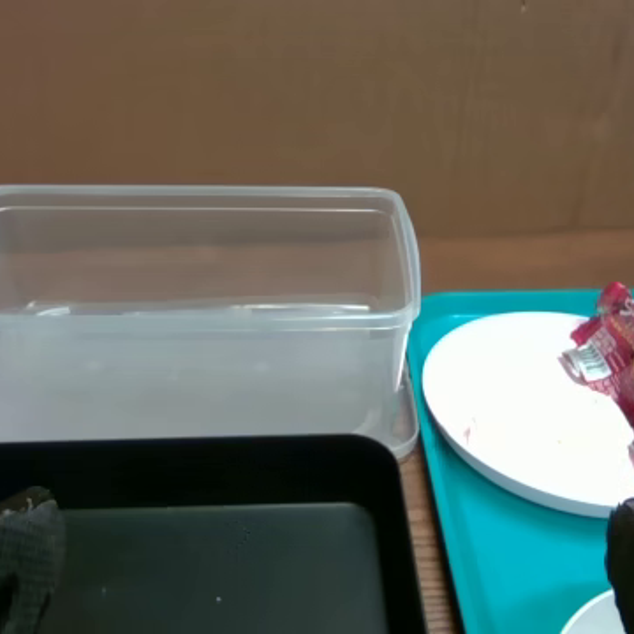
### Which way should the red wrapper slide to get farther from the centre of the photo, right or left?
Right

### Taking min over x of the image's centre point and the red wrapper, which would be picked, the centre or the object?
The centre

